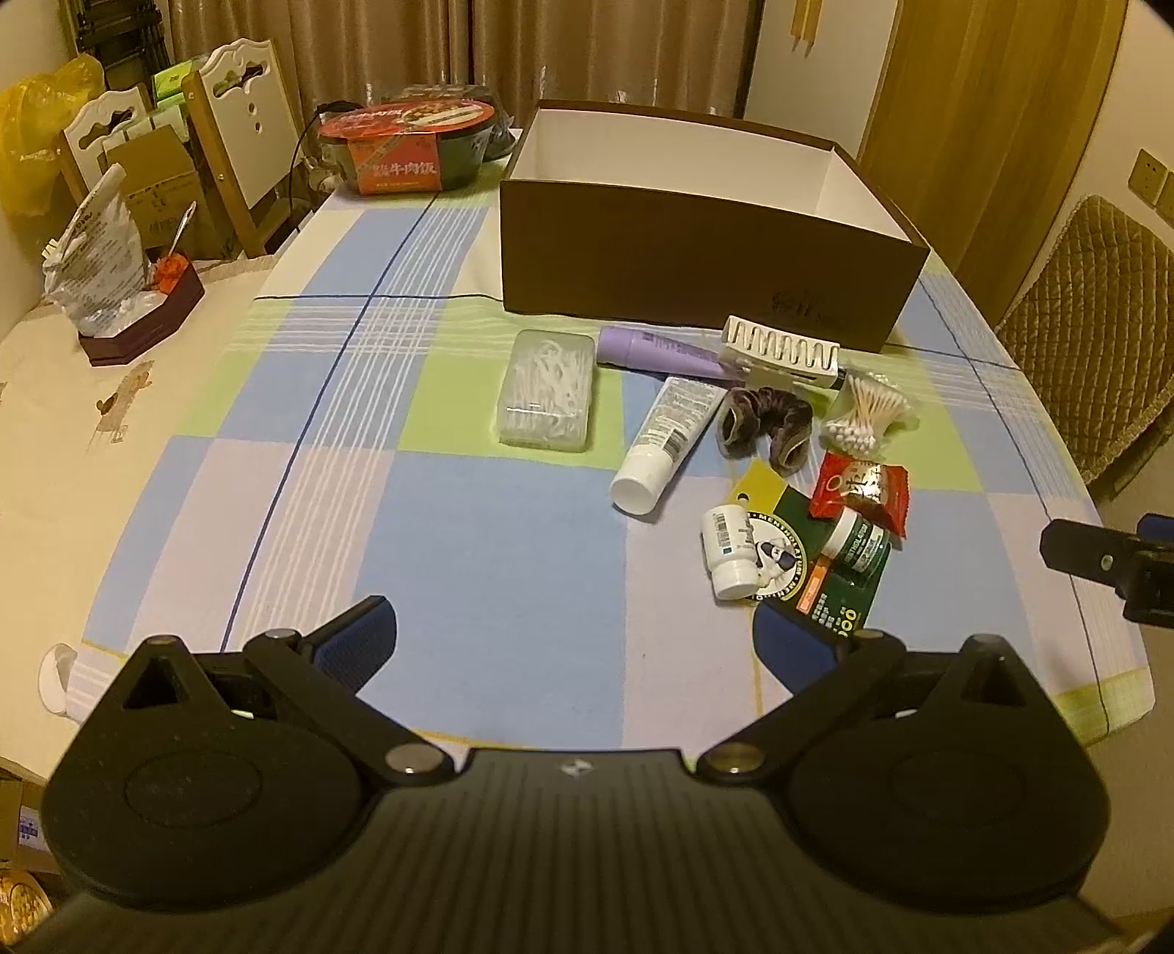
> If we cropped this photo down to only its left half, would the red-lidded instant meal bowl at (409,144) still be in it?
yes
> If you slide a card upward over the picture from the bottom, which of the purple tube at (633,349) or the small white bottle at (727,538) disappears later?
the purple tube
